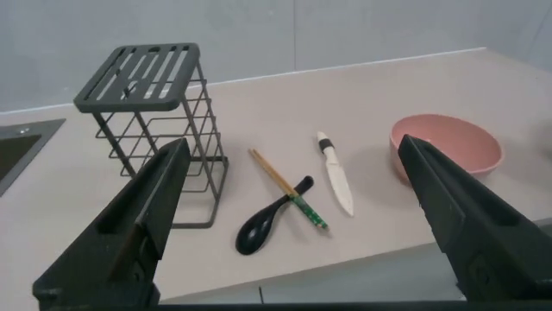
<question>How far away does the surface at (341, 257) sit from the point where this was shot?
[1] 360mm
[2] 770mm
[3] 168mm
[4] 79mm</question>
<answer>1</answer>
<question>So how far away from us is the surface at (23, 66) in this picture?
[1] 1413mm
[2] 660mm</question>
<answer>2</answer>
<question>Can you tell me whether the surface at (425, 134) or the surface at (202, 240) is closer to the camera?
[1] the surface at (425, 134)
[2] the surface at (202, 240)</question>
<answer>2</answer>
<question>Any idea how far the surface at (33, 125) is from the surface at (341, 257)?
[1] 760mm
[2] 370mm
[3] 1090mm
[4] 530mm</question>
<answer>1</answer>
<question>Range to the surface at (104, 225)?
[1] 274mm
[2] 43mm
[3] 80mm
[4] 148mm</question>
<answer>3</answer>
